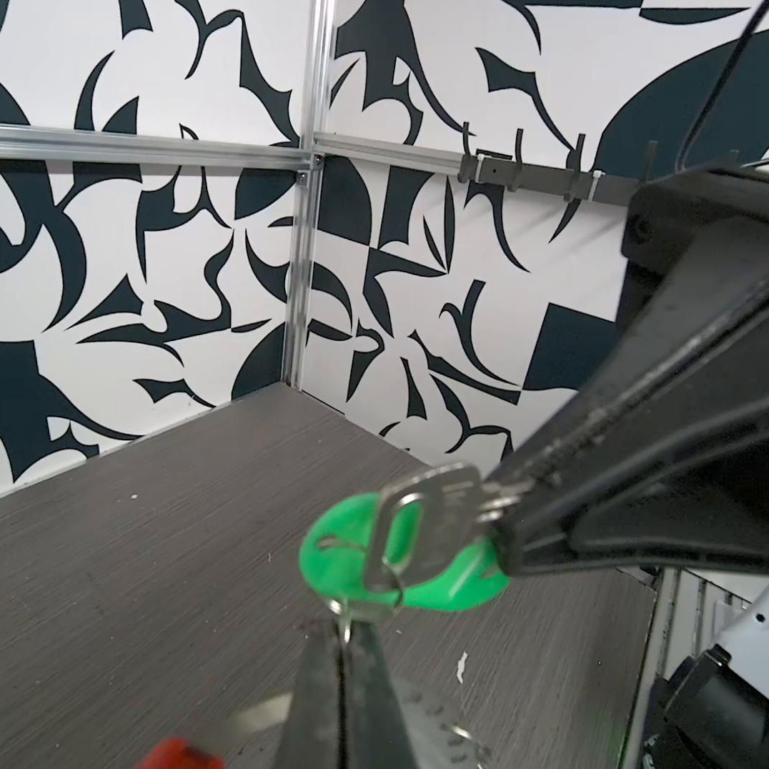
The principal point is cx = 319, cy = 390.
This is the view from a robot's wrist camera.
Express the location of the green-tag key relative to the camera as a 3D vector in inches, with the axes being x right, y down, z forward. Answer: (0.4, 1.1, 3.2)
Report the vector from the camera to the green tag as three numbers in inches, with axes x right, y down, z forward. Answer: (1.0, 1.5, 3.8)
